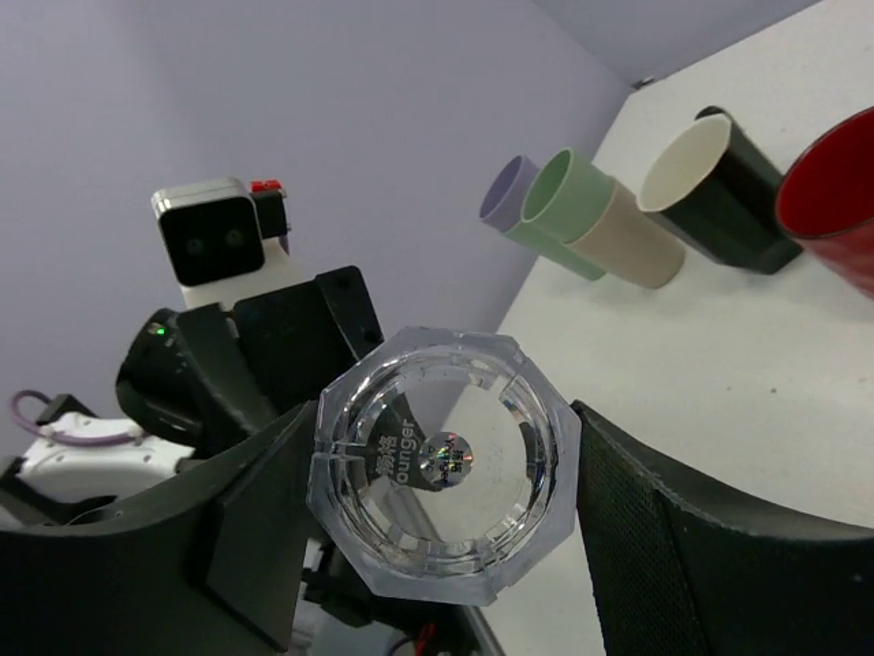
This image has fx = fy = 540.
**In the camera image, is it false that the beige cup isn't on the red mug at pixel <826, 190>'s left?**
yes

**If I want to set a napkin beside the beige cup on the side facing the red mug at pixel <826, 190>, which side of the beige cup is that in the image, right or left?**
right

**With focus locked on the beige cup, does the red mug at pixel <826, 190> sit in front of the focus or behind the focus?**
in front of the focus

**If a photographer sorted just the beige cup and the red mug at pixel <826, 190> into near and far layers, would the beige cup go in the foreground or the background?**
the background

